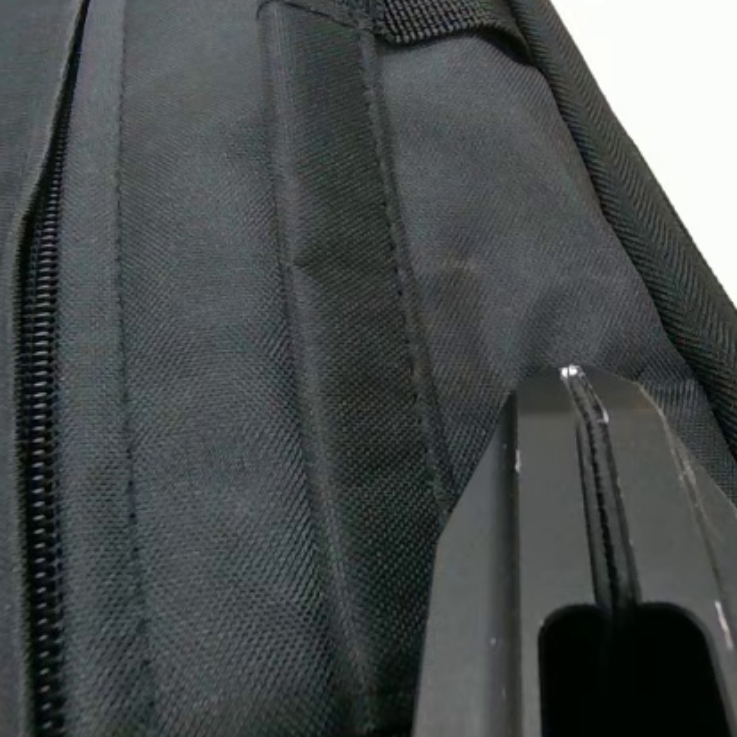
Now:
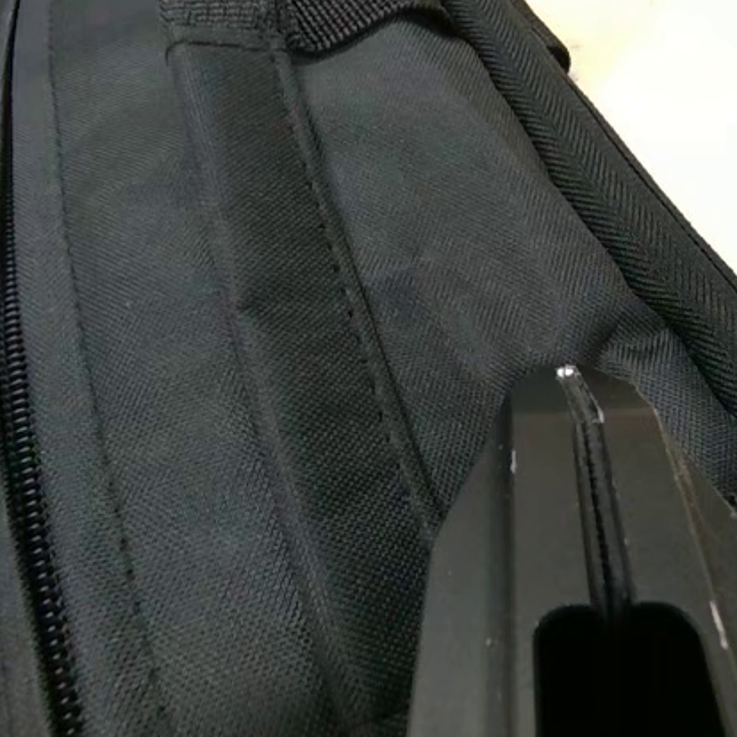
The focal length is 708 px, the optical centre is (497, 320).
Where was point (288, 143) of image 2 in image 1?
[368, 119]
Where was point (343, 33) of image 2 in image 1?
[424, 33]
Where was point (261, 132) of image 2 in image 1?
[344, 104]
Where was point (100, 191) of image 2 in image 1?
[168, 133]
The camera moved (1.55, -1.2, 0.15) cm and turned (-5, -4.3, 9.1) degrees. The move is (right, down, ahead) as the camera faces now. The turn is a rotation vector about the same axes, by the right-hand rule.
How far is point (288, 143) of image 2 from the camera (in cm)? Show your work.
In image 1: (368, 119)
Lens distortion: small
Corrected for the turn = (368, 119) rotated by (5, 4.3, -9.1) degrees = (384, 73)
Parallax in x = 384 - 288 = 96 px
Pixels from centre = 384 - 497 = -113 px
Depth = (focal length * move right - pixels from centre * move ahead) / parallax = (708 * 1.55 - (-113) * 0.15) / 96 = (1097.4 - (-16.95)) / 96 = 1114.35 / 96 = 11.6 cm
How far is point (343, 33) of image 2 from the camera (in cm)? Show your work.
In image 1: (424, 33)
Lens distortion: small
Corrected for the turn = (424, 33) rotated by (5, 4.3, -9.1) degrees = (425, -27)
Parallax in x = 425 - 343 = 82 px
Pixels from centre = 425 - 497 = -72 px
Depth = (focal length * move right - pixels from centre * move ahead) / parallax = (708 * 1.55 - (-72) * 0.15) / 82 = (1097.4 - (-10.8)) / 82 = 1108.2 / 82 = 13.5 cm
